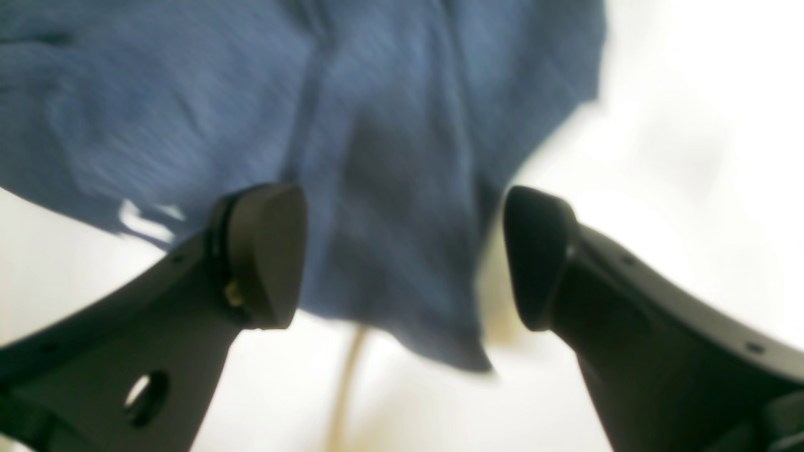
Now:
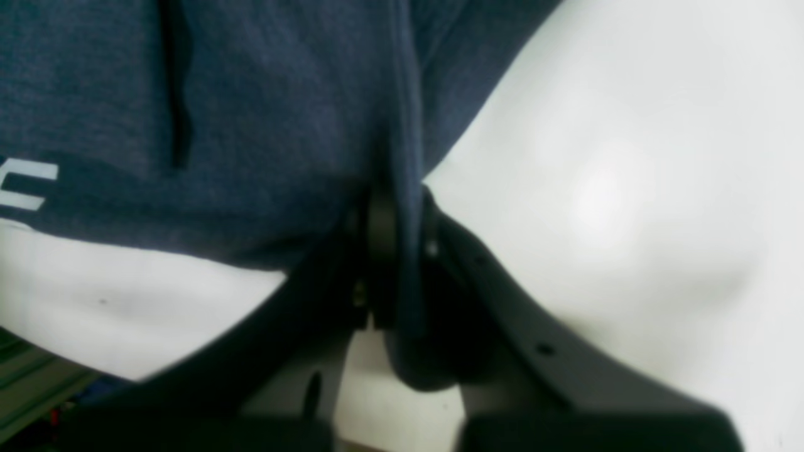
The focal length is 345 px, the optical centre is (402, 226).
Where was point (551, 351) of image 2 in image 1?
on the gripper
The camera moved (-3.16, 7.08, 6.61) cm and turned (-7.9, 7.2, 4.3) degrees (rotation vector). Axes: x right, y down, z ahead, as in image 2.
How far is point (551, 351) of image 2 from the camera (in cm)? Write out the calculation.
In image 1: it moves with the camera, so can't triangulate
Estimated depth ≈ 5.7 cm
